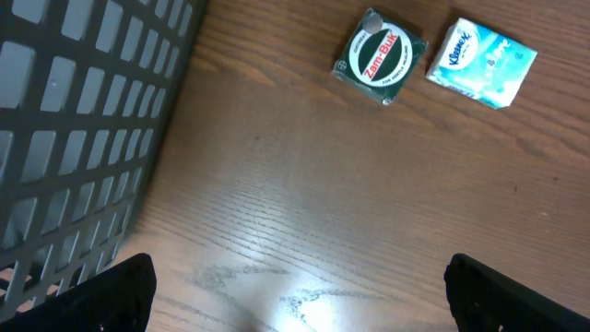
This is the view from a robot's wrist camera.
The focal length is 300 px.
### Moving forward 370 mm along where it's aimed, does the hand stay short of the Kleenex pack at column 482, row 63? Answer yes or no.
no

### Left or right of the claw is the green Zam-Buk tin at column 383, row 50?
right

### To grab the Kleenex pack at column 482, row 63, do I steer left or right?
right

### How far forward is the green Zam-Buk tin at column 383, row 50, measured from the fingertips along where the gripper points?
211 mm

